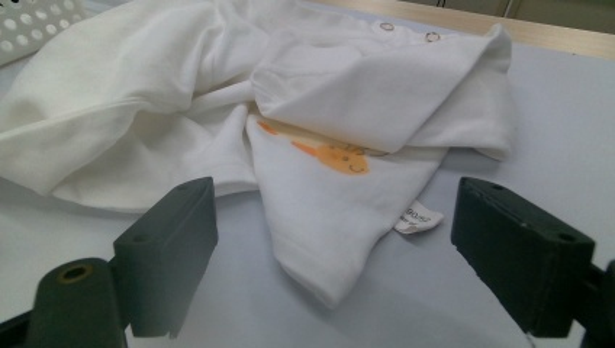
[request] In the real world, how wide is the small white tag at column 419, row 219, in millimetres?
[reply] 15 mm
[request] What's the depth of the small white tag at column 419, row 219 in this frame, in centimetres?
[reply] 15.9 cm
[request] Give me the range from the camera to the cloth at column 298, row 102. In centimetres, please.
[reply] 18.8 cm
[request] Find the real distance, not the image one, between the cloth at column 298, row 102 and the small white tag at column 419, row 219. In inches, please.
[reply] 3.8 in
